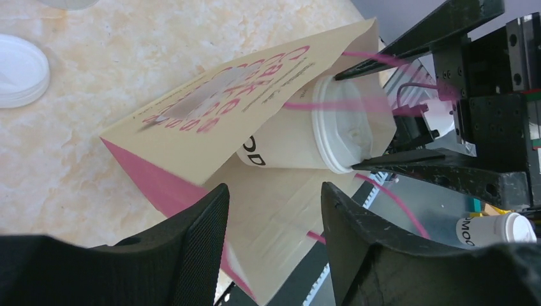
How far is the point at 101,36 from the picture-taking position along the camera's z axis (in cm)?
40.8

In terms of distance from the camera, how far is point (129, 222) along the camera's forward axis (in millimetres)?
379

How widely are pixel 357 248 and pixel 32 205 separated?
41.3cm

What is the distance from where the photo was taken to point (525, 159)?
0.459 ft

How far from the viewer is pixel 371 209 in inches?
22.28

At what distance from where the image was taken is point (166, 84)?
43.7 cm

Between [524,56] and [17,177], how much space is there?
492mm

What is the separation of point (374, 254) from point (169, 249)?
5.1 centimetres

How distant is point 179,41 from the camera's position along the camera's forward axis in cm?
45.9

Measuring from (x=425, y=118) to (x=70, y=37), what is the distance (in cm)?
55.5

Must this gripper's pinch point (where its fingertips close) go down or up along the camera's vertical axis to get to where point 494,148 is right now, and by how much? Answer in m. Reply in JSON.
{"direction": "up", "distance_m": 0.022}

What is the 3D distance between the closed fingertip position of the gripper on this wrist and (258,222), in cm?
11.7

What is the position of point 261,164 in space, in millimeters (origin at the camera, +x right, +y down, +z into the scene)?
(-14, 11, 284)

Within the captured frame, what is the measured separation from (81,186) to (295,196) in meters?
0.291

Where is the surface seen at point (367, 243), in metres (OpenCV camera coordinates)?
(0.025, 0.024, 0.074)

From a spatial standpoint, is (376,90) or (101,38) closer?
(376,90)

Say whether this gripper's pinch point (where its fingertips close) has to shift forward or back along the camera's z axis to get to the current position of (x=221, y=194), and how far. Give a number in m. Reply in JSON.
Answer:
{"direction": "back", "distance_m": 0.023}

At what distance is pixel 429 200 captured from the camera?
647 mm

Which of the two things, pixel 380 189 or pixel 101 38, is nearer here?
pixel 101 38

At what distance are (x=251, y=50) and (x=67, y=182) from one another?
362 mm

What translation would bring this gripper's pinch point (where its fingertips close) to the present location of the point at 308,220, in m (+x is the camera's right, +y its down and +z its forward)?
(0.029, 0.040, 0.092)

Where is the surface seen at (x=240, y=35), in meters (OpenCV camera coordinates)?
(-0.064, -0.220, 0.514)

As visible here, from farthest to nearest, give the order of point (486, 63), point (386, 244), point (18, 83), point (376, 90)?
point (18, 83) > point (376, 90) > point (486, 63) > point (386, 244)

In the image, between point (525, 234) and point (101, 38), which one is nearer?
point (101, 38)

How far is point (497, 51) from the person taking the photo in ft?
0.536

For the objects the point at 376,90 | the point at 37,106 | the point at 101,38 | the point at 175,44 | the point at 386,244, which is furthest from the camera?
the point at 175,44

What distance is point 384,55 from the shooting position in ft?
0.644
